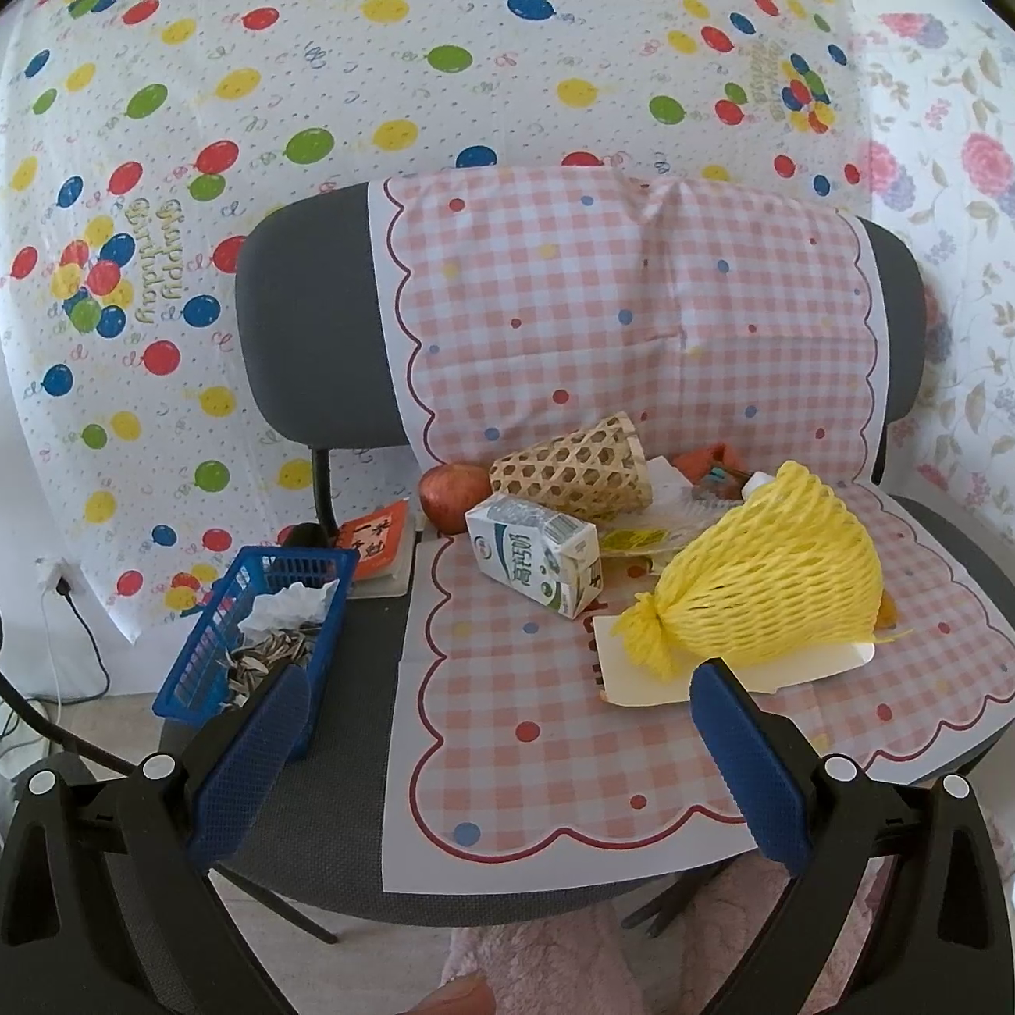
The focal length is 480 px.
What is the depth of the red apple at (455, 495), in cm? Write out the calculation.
Actual size ≈ 6.9 cm
Edges: (449, 463), (463, 531)
Size in pixels = sqrt((463 - 449)^2 + (531 - 463)^2) = 69 px
Depth = focal length * actual size / size in pixels = 480 * 6.9 / 69 = 48.0 cm
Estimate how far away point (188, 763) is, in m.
0.065
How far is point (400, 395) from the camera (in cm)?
44.8
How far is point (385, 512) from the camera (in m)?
0.471
